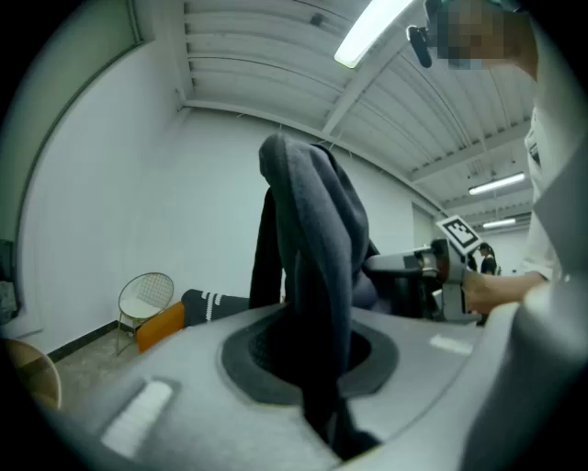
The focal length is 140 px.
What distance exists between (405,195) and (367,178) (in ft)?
3.795

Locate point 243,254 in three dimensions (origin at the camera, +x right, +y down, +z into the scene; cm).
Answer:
(-55.7, 20.5, 135.5)

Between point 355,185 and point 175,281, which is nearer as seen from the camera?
point 175,281

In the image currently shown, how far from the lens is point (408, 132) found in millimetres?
1348

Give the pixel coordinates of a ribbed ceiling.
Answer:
[257,65]

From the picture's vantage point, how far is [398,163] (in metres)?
1.993

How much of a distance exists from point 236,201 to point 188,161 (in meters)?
0.767

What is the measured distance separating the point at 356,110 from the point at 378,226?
1.640 m

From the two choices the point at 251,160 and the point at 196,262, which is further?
the point at 251,160

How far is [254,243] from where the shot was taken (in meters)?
1.406

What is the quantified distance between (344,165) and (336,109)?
80.7cm

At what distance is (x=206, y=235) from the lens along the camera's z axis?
1250mm

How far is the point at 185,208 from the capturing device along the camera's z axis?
1189 millimetres

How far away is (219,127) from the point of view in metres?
1.386

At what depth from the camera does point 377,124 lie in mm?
1418

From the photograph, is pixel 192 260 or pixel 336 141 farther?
pixel 336 141

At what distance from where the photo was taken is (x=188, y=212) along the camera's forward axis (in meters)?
1.201

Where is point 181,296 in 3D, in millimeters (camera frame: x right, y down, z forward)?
(-1152, 620, 1071)
